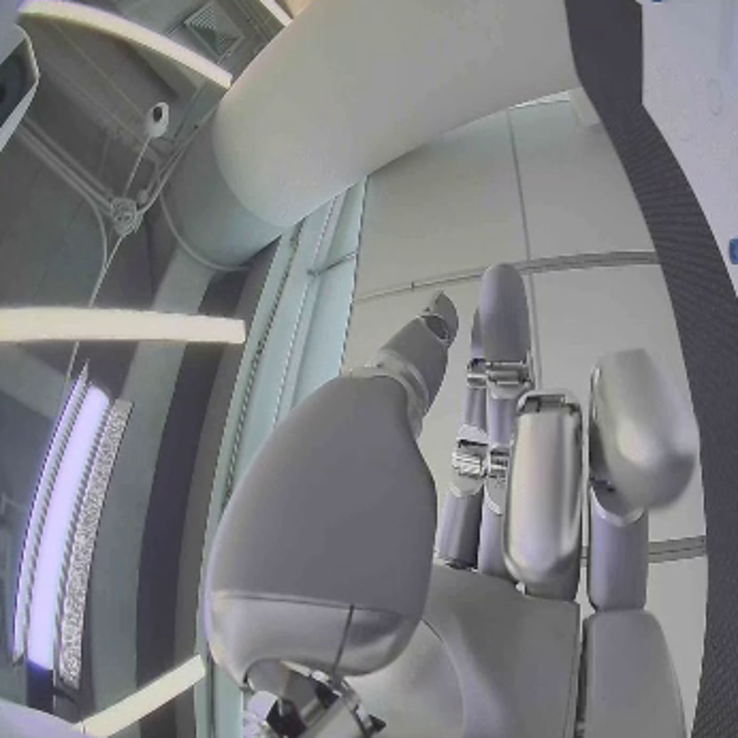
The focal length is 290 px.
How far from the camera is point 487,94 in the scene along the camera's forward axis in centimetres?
103.3

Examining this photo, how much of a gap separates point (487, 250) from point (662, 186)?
3.101 feet

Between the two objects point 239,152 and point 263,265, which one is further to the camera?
point 263,265

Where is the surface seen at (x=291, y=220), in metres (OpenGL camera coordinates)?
(-0.480, 0.706, -1.665)

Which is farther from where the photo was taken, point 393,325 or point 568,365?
point 393,325

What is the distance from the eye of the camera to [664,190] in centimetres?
21.8

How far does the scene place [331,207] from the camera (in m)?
2.430

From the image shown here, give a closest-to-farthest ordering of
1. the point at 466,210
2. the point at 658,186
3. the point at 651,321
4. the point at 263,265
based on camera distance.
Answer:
1. the point at 658,186
2. the point at 651,321
3. the point at 466,210
4. the point at 263,265

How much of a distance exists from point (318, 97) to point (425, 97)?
465 millimetres

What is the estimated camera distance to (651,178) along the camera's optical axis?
24.5 centimetres

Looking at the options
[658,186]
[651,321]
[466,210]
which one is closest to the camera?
[658,186]

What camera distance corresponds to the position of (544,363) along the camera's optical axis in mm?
864

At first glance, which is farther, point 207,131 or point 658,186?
point 207,131

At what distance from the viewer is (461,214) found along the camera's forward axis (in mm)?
1260

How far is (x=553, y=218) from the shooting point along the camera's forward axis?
3.244ft

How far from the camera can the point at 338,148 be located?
130.6 centimetres

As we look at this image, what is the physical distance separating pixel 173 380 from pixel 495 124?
2.403 m

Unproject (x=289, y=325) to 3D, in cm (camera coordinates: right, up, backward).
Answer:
(-60.2, 26.5, -216.6)

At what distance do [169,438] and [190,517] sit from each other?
45.8 cm

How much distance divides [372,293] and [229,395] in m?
1.085

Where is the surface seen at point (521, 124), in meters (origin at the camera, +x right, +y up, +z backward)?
(0.751, 1.079, -1.221)

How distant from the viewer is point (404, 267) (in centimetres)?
137.0

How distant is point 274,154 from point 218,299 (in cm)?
102.1
